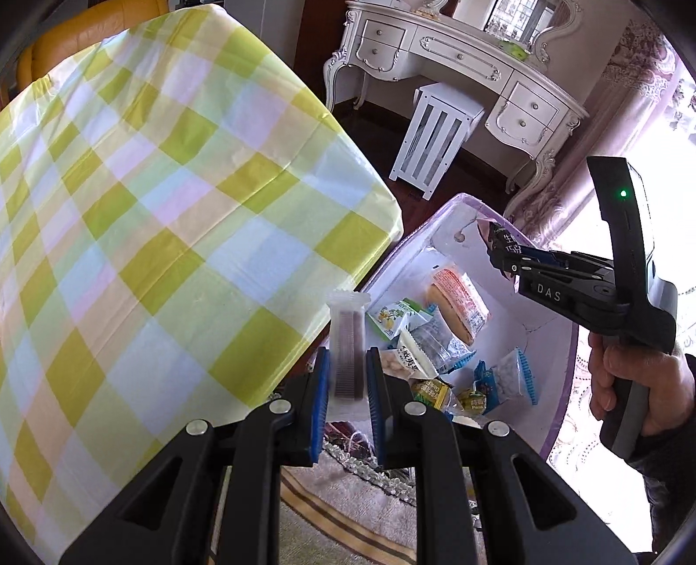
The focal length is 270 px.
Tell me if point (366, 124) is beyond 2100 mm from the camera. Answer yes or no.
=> No.
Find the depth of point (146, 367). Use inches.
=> 5.1 in.
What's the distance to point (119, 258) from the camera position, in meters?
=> 0.158 m.
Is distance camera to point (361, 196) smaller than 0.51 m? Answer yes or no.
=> Yes.
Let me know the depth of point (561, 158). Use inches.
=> 31.7 in.
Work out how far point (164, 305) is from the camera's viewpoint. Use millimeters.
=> 152 mm.
